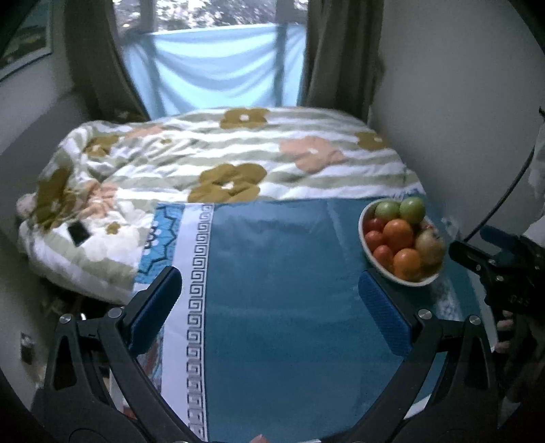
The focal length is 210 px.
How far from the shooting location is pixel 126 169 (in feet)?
2.632

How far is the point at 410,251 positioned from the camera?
0.948 feet

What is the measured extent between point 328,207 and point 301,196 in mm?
303

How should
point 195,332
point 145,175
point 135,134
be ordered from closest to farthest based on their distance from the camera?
point 195,332, point 145,175, point 135,134

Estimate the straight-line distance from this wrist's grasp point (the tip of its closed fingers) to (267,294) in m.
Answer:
0.191

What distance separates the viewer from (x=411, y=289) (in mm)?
292

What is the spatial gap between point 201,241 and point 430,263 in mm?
417

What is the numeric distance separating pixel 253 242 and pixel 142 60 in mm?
1578

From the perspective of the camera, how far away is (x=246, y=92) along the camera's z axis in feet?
4.516

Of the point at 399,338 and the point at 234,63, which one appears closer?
the point at 399,338

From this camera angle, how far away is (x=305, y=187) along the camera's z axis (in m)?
0.763

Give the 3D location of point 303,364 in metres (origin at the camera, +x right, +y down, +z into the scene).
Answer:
(0.043, 0.208, 0.223)

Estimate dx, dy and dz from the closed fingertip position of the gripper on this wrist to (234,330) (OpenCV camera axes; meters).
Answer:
(-0.052, 0.135, 0.125)

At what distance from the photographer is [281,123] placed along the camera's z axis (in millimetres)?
1063

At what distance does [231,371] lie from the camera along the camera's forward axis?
0.213 metres

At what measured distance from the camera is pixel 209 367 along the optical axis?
0.702ft

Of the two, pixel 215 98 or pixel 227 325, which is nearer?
pixel 227 325

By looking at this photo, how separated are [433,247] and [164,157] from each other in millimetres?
1002

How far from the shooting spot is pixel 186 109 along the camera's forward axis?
4.528ft

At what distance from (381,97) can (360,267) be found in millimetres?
1350

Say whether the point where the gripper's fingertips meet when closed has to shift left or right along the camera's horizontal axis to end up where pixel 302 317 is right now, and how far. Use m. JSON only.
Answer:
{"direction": "right", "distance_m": 0.044}

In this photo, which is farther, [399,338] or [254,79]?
[254,79]

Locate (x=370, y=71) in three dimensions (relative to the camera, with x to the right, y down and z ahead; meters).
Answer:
(0.689, -0.960, 1.114)

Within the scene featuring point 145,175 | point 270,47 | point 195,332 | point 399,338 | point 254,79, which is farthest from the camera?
point 254,79

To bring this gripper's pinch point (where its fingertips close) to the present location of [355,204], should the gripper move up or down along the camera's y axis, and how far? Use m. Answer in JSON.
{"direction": "up", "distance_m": 0.044}

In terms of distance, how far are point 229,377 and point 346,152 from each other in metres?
0.963

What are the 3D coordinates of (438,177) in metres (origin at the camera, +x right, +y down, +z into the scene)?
(0.851, -0.163, 0.810)
